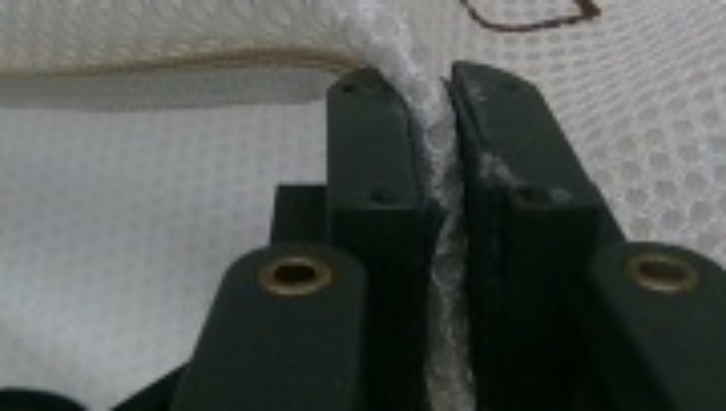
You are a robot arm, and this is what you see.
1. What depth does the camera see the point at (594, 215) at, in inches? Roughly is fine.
3 inches
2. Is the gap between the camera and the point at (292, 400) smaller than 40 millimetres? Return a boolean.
false
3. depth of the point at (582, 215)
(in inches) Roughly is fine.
3 inches
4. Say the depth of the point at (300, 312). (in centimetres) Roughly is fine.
7 centimetres
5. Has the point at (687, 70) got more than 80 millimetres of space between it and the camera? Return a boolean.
true
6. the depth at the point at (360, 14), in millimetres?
116 millimetres
